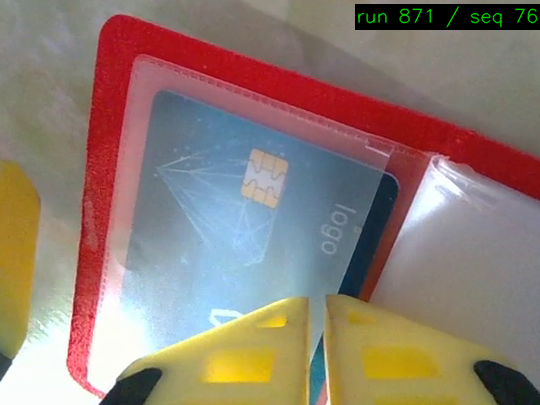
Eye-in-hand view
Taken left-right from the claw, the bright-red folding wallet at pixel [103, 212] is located 5.3cm to the left.
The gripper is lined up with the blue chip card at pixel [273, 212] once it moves 0.9cm to the left and 2.1cm up.
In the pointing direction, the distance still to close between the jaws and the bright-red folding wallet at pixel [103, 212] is 2.3cm.
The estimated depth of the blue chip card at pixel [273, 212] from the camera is 9.1cm.
